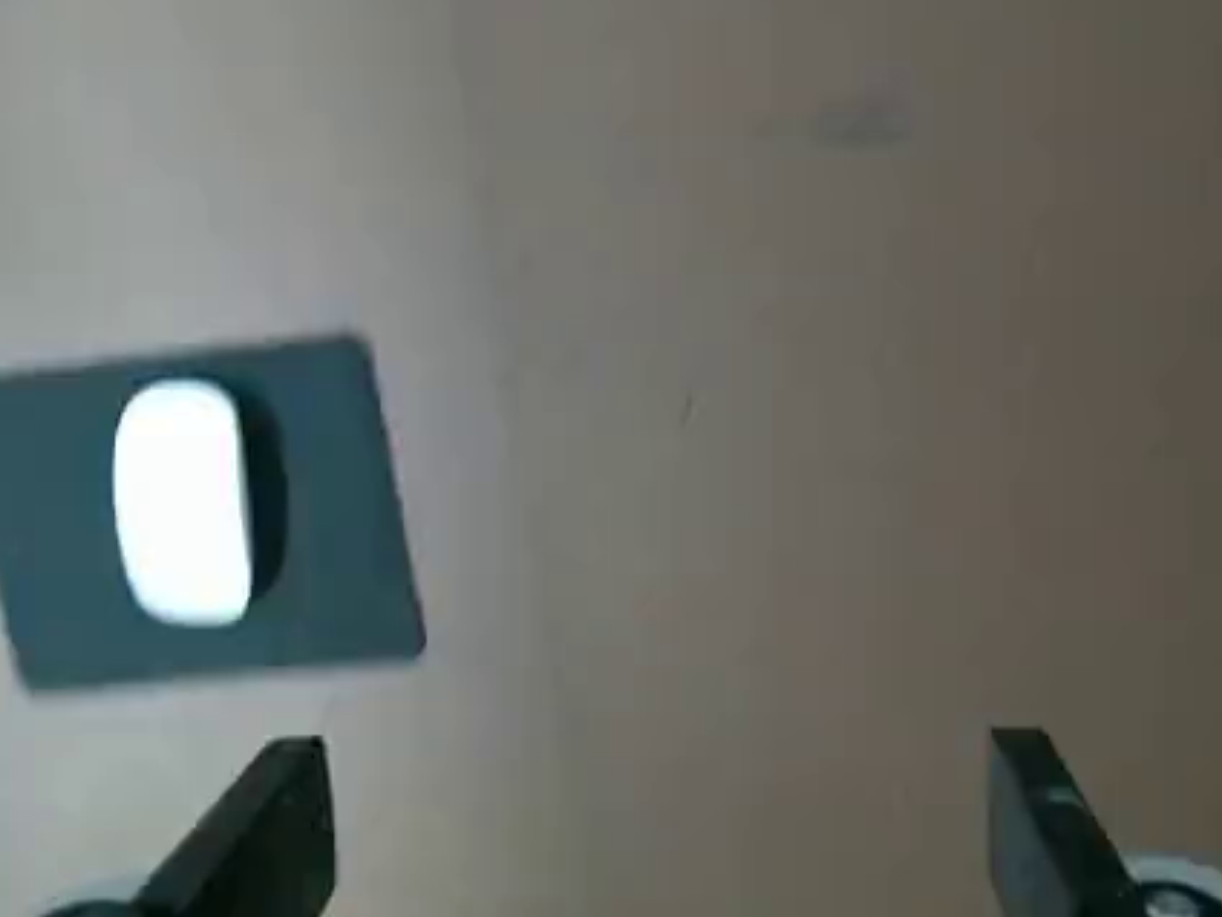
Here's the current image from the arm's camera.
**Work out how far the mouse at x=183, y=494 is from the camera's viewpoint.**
I'd say 510 mm.

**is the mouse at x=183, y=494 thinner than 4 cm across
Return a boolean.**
False

